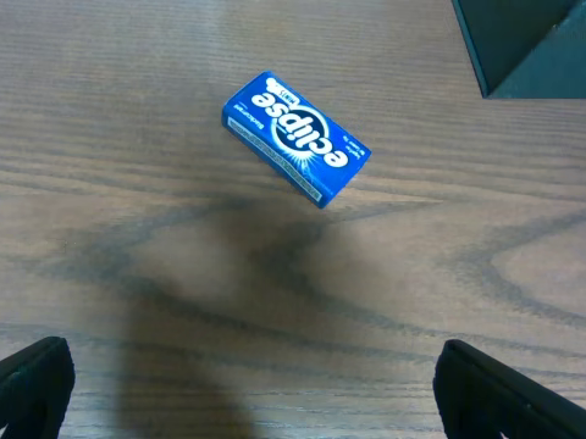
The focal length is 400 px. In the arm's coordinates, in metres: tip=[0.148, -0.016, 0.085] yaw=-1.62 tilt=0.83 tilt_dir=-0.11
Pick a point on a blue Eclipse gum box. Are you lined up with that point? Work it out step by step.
Blue Eclipse gum box: pixel (289, 133)
Going straight down, the gripper lands at: (232, 367)
Gap right in the image: about 0.025 m
Gap up in the image: about 0.115 m
Image right, in the arm's axes = (cos(yaw), sin(yaw)) = (cos(-1.62), sin(-1.62)) = (-0.049, -0.999)
Image up, in the arm's axes = (-sin(yaw), cos(yaw)) = (0.999, -0.049)
Move = gap right * image right + gap up * image up = 0.025 * (-0.049, -0.999) + 0.115 * (0.999, -0.049) = (0.114, -0.031) m
Target = tip + move = (0.148, -0.016) + (0.114, -0.031) = (0.262, -0.047) m
Distance to move = sqrt(0.114^2 + (-0.031)^2) = 0.118 m
Lined up (within 0.02 m)? 0.118 >= 0.02, so no
